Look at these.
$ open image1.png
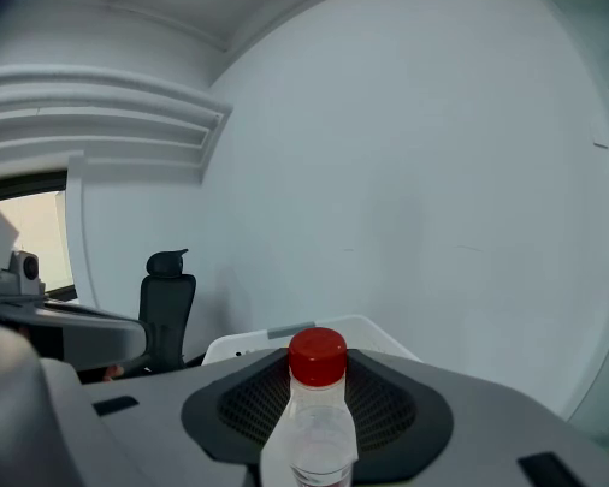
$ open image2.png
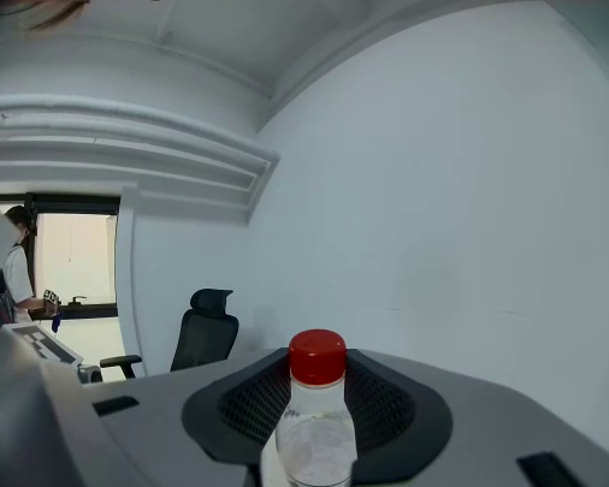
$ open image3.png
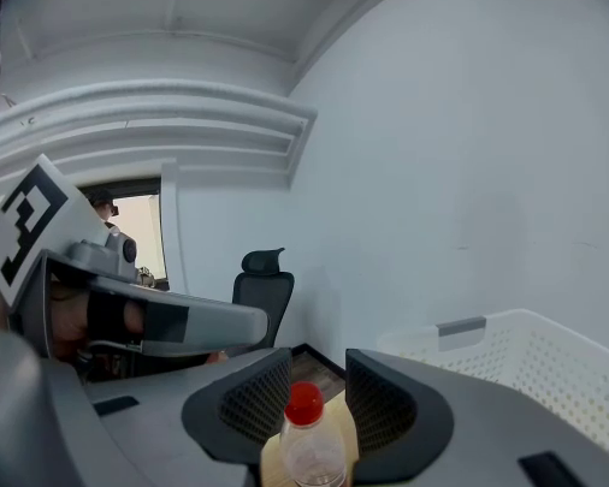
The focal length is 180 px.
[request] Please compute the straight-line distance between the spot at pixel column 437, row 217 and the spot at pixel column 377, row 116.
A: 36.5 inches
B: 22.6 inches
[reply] B
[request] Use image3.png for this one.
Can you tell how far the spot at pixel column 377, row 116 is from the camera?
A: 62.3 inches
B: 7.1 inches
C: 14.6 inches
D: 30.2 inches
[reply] D
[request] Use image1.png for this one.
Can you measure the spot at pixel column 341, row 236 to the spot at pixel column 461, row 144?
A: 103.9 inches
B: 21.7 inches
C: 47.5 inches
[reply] B
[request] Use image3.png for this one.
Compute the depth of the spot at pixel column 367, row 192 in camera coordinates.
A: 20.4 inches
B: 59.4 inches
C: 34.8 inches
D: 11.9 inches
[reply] C
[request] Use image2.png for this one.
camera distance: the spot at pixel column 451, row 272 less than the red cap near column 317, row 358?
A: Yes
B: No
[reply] B
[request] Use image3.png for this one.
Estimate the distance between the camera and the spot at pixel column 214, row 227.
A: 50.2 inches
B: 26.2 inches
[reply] A
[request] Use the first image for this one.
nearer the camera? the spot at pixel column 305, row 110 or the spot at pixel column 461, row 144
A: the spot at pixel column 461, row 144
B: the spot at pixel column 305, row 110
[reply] A
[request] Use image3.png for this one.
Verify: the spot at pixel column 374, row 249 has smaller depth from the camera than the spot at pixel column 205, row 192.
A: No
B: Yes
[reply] B
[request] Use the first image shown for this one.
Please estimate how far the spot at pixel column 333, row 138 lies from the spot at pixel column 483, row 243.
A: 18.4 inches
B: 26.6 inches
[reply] B
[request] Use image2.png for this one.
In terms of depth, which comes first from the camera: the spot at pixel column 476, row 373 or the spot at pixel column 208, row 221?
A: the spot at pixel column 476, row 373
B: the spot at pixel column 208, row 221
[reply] A
